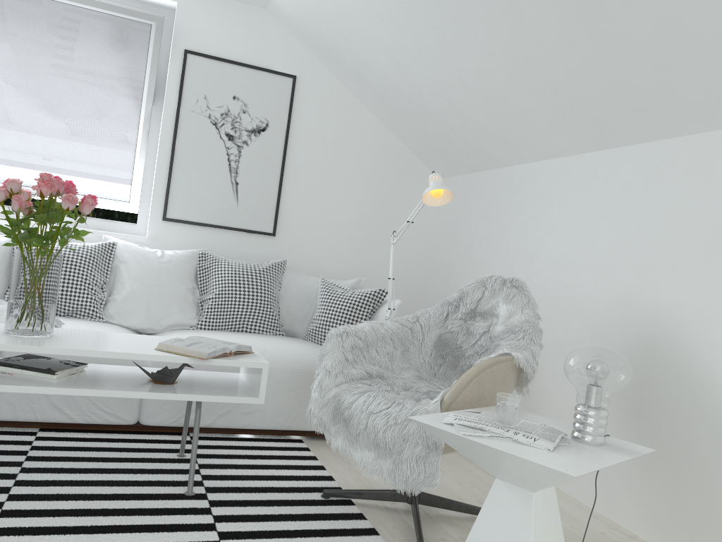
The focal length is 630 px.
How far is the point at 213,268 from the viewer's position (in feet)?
11.8

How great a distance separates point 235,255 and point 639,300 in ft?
8.10

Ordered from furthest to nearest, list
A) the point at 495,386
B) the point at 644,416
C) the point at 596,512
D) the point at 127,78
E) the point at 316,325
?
the point at 127,78, the point at 316,325, the point at 596,512, the point at 644,416, the point at 495,386

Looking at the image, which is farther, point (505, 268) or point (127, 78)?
point (127, 78)

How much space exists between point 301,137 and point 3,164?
6.24ft

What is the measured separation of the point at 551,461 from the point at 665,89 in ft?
5.24

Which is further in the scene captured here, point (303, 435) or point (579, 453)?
point (303, 435)

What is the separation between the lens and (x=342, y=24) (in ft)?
11.7

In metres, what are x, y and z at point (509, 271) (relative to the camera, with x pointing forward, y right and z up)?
(3.58, 0.85, 0.00)

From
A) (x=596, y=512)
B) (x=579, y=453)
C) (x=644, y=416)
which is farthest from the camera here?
(x=596, y=512)

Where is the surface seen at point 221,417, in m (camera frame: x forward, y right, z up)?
(3.03, -0.68, -0.71)

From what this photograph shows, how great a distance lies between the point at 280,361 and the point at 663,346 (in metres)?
1.74

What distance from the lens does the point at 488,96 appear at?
10.6ft

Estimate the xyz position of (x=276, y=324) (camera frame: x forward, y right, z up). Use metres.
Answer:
(3.59, -0.49, -0.31)

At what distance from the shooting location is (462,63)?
3.12 meters

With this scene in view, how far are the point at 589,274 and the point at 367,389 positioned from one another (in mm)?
1307

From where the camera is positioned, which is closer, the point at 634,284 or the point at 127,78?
the point at 634,284

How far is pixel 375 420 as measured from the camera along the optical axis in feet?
7.11

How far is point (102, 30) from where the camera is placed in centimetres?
371

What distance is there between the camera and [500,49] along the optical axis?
2.83 meters

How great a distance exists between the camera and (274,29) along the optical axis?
4.08 m

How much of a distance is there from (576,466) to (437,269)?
293 centimetres

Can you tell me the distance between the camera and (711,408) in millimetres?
2274
